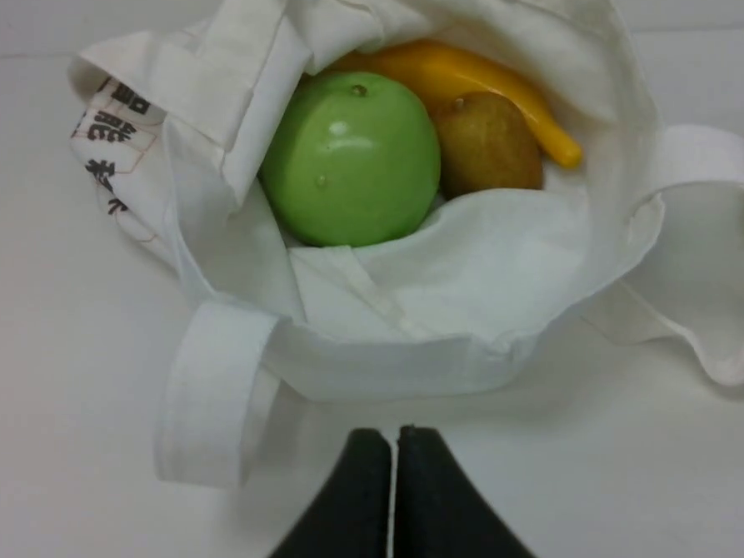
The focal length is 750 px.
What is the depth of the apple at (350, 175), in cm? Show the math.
True size ≈ 7.4 cm
Opposite edges: (350, 72), (350, 246)
Apparent size = 246 − 72 = 174 px
Depth = focal length × true size / apparent size = 750 × 7.4 / 174 = 31.9 cm
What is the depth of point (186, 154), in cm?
27.7
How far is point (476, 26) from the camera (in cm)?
33.6
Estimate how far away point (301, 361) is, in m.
0.258
